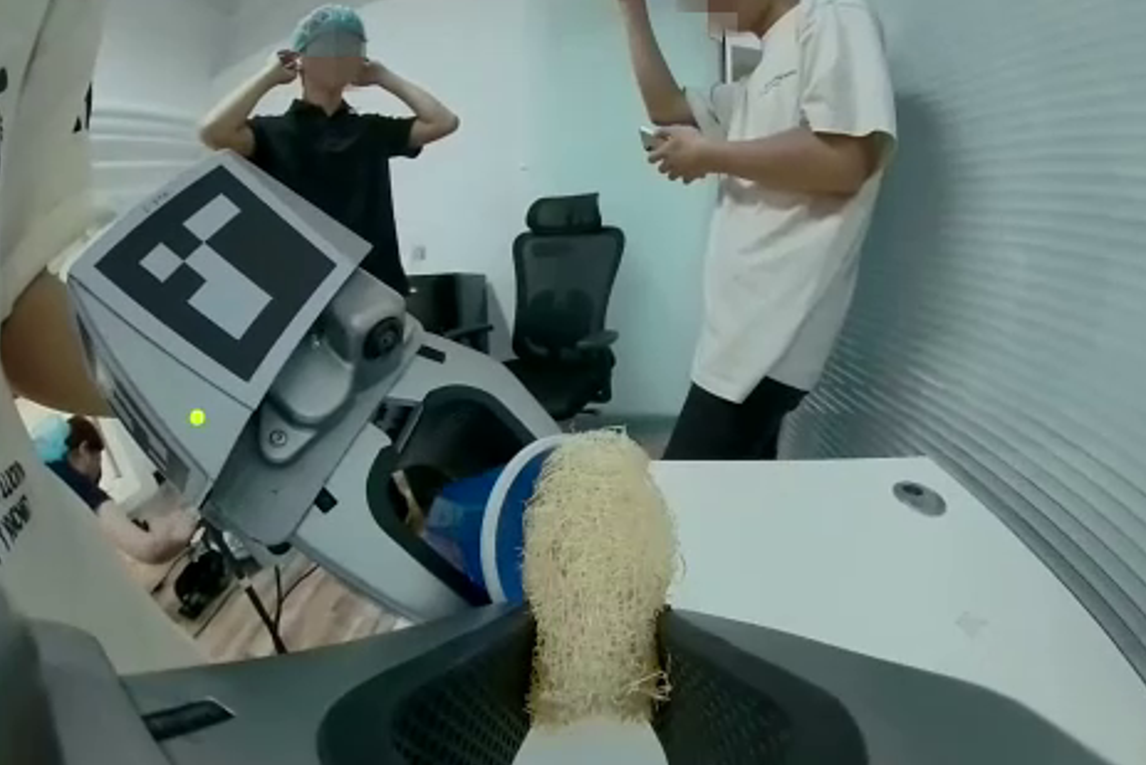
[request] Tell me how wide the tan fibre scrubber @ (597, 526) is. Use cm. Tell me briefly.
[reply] Roughly 4.2 cm.
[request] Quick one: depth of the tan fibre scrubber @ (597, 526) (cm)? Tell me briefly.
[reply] I'd say 10.2 cm.
